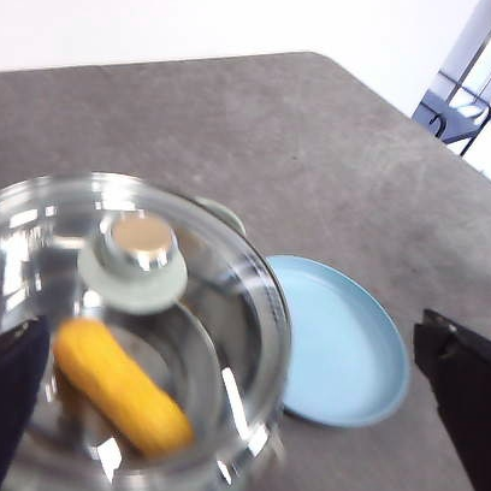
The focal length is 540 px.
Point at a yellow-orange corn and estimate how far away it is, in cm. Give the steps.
Position in the image: (120, 385)
Edge pixels: (96, 409), (142, 368)
Apparent size = √((142 - 96)² + (409 - 368)²) = 62 px
Physical size ≈ 4.2 cm
Depth = focal length · physical size / apparent size = 540 · 4.2 / 62 = 36.6 cm
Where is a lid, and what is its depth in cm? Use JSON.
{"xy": [203, 290], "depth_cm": 46.6}
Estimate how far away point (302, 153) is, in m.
0.849
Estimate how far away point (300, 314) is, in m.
0.589
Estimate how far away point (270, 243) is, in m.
0.672
